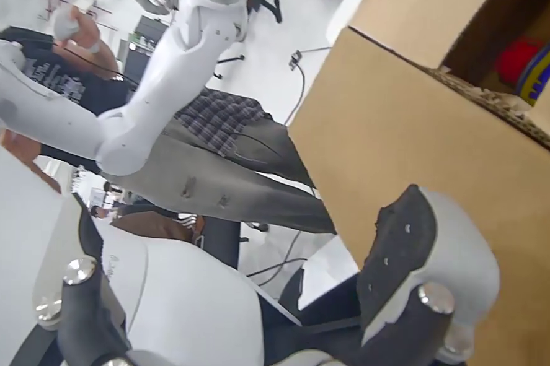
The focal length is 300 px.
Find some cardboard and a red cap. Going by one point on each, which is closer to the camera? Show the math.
Cardboard: at (536, 235), depth ≈ 11.1 cm
Red cap: at (519, 54), depth ≈ 21.9 cm
Compare the depths: 11.1 < 21.9
Answer: cardboard
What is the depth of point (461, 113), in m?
0.151
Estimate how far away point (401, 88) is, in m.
0.192
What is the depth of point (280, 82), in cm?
211.5
